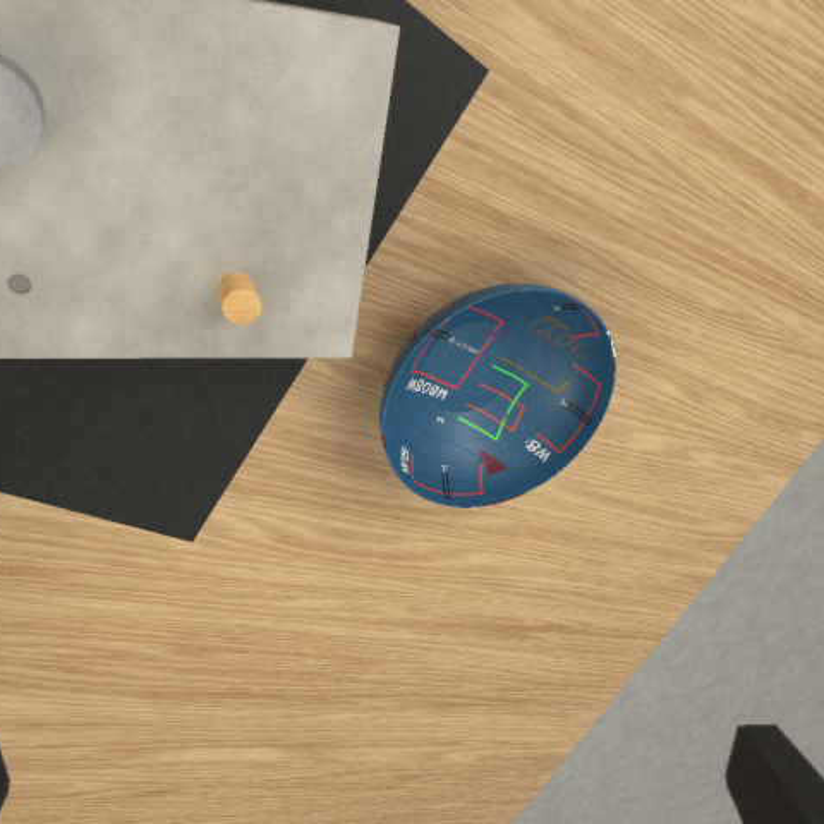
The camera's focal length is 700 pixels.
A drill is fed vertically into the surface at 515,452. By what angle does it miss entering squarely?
around 49 deg

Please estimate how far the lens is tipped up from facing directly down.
around 38 deg

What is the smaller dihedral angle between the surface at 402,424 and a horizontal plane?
around 41 deg

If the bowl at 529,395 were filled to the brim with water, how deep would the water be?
around 5.5 cm

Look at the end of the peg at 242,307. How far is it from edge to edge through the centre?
around 2.0 cm

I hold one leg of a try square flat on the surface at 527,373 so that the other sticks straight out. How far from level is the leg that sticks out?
around 60 deg

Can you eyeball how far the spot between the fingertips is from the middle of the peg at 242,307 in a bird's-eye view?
around 6.1 cm

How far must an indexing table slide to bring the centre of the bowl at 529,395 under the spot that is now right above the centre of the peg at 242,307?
around 19.5 cm

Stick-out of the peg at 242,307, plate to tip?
around 2.3 cm

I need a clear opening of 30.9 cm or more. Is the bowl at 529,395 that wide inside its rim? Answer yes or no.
no

